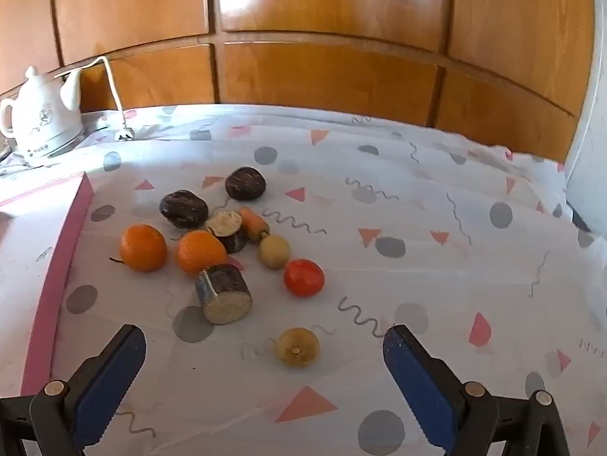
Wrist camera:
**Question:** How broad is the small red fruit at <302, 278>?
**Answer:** 3.0 centimetres.

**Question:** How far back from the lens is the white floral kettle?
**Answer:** 38.3 centimetres.

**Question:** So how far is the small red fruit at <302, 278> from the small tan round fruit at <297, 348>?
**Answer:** 5.8 centimetres.

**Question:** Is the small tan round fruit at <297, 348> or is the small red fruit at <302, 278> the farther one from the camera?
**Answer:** The small red fruit.

